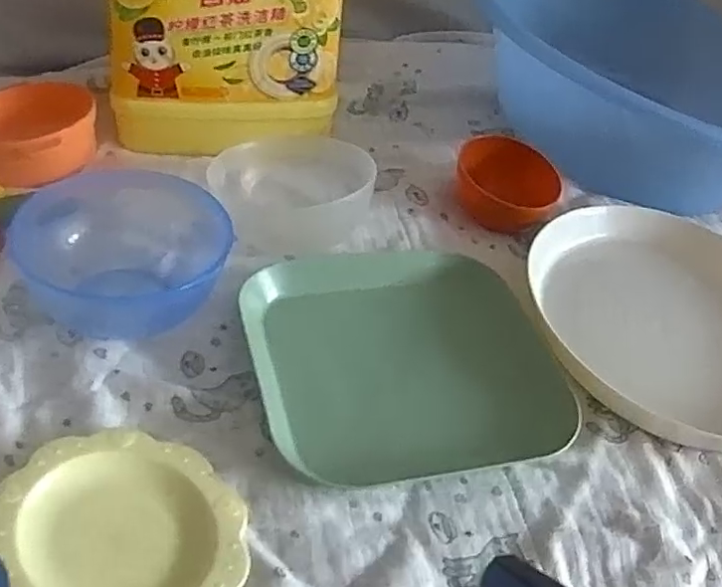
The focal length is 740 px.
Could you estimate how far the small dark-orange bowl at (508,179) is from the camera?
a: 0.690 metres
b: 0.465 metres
b
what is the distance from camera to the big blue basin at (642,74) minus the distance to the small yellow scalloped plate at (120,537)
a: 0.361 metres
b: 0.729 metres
a
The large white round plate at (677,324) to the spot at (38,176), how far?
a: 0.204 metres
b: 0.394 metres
b
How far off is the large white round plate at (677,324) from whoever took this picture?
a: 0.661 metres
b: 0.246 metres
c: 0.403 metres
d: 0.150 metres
c
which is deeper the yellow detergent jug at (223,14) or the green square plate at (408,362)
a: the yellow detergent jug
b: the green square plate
a
